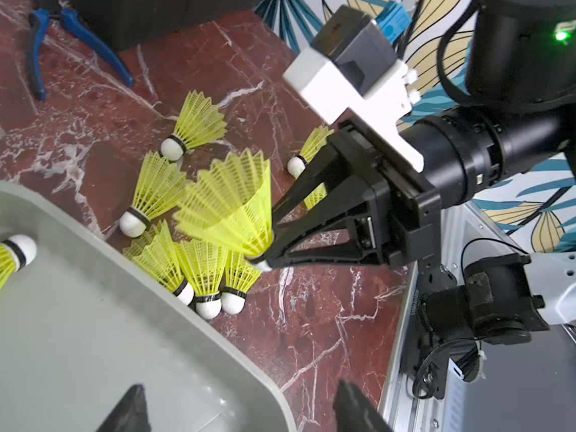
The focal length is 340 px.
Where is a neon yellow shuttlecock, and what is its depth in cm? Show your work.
Pixel: (159, 191)
Edge pixels: (139, 235), (169, 161)
Span in pixels = sqrt((169 - 139)^2 + (235 - 161)^2) = 80 px
True span ≈ 7.6 cm
Distance from the camera = focal length * true span / span in pixels = 340 * 7.6 / 80 = 32.3 cm
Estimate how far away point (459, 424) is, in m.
0.452
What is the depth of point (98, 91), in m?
0.408
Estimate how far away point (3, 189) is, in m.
0.259
